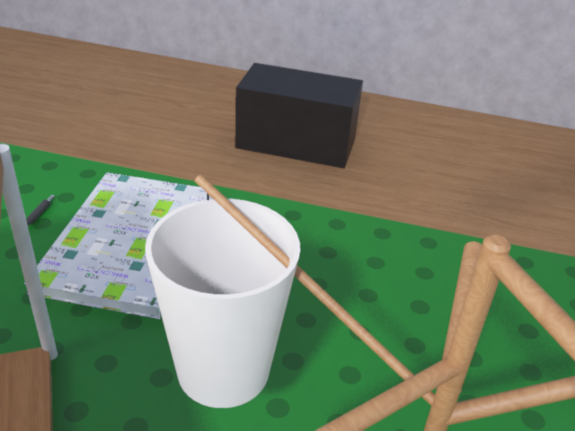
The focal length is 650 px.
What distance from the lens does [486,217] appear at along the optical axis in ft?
7.652

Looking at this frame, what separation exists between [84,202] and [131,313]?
6.59 inches

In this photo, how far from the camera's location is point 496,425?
0.528 meters

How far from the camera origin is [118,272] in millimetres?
621

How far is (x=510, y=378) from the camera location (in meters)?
0.567

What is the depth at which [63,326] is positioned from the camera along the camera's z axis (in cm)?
58.3

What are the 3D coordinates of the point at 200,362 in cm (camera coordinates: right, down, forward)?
(-5.1, 8.6, 38.2)

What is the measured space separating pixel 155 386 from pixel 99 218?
221mm

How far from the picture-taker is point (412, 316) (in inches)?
24.36

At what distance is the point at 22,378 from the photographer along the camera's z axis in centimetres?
52.1

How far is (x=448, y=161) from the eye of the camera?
2621 mm

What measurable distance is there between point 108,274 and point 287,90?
6.234 feet

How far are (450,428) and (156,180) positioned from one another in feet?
1.427

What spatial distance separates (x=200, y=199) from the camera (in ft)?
2.367

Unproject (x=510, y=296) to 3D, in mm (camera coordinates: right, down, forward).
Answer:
(221, 80, 649)

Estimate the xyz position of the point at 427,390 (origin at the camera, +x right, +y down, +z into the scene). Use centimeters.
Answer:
(6.9, 8.6, 32.3)
